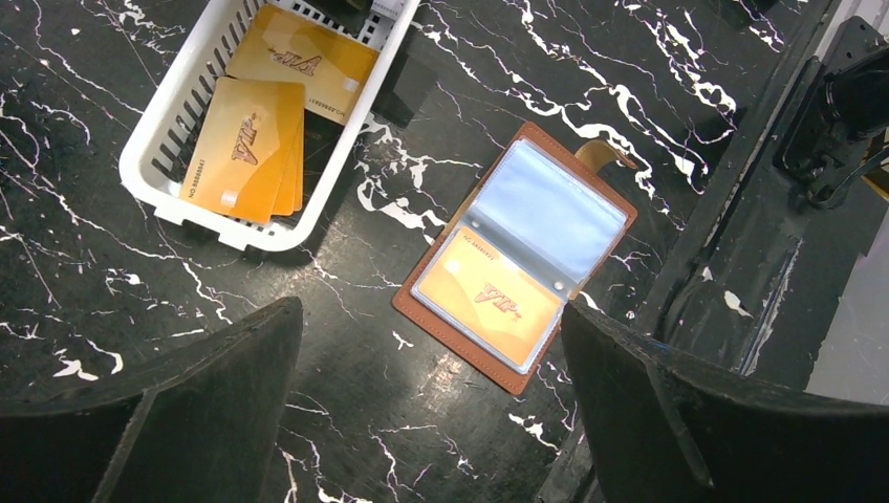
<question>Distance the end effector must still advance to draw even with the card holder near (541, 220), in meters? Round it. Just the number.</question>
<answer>0.13</answer>
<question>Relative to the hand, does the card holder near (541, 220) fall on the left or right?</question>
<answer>right</answer>
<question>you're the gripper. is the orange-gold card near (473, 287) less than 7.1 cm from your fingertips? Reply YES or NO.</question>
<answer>NO</answer>
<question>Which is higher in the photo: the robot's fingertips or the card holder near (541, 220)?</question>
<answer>the card holder near (541, 220)</answer>
